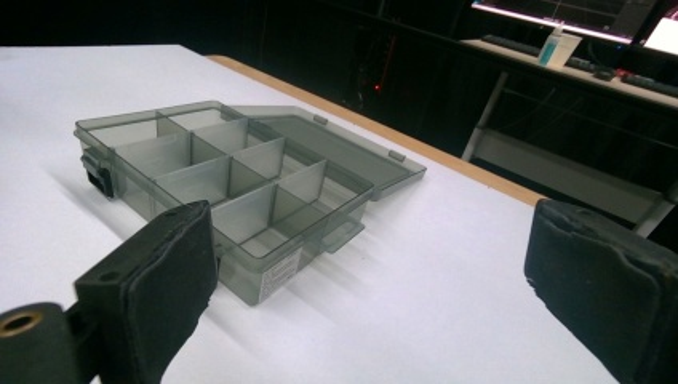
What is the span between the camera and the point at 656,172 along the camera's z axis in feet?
4.41

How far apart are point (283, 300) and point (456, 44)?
1.16 m

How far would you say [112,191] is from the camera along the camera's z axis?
0.25 m

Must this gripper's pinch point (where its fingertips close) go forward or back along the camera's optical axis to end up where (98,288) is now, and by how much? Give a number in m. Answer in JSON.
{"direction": "back", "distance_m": 0.058}

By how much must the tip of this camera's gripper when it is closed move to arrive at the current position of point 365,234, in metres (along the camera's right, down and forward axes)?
(0.014, 0.029, 0.181)

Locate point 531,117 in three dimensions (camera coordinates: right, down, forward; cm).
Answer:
(86.8, -33.3, 155.3)

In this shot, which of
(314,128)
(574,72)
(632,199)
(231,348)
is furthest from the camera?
(632,199)

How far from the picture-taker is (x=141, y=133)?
29.7 centimetres

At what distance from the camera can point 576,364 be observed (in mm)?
229

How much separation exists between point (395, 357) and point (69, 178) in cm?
27.2

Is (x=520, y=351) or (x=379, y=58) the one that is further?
(x=379, y=58)

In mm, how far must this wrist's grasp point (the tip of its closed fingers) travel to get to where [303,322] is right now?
121

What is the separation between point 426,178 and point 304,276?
223 mm

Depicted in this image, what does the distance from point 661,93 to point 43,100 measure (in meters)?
1.50

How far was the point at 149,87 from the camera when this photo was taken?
453mm

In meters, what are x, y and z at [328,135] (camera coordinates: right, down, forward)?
(-0.012, -0.070, 0.430)

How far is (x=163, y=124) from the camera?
30.0cm

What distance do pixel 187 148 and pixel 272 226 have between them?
0.10m

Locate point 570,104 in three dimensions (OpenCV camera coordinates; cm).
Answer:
(98.4, -36.9, 146.6)

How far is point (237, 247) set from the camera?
0.18 meters

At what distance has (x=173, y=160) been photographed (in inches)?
11.18

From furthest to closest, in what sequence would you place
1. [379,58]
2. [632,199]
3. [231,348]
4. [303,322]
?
[379,58], [632,199], [303,322], [231,348]

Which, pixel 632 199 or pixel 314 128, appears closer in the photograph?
pixel 314 128

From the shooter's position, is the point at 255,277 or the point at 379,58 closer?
the point at 255,277

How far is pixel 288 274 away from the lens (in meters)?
0.22

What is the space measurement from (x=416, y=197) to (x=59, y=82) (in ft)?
1.41

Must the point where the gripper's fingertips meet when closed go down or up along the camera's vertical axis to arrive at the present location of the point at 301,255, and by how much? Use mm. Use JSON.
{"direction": "down", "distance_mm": 34}
